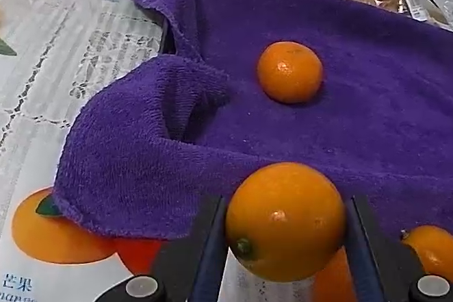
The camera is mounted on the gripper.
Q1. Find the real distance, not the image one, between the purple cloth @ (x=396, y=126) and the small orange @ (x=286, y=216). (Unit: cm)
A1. 19.3 cm

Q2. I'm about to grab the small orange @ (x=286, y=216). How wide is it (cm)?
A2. 3.2 cm

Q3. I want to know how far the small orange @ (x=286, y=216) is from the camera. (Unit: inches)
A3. 4.1 in

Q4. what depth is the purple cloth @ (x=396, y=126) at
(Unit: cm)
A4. 28.1 cm

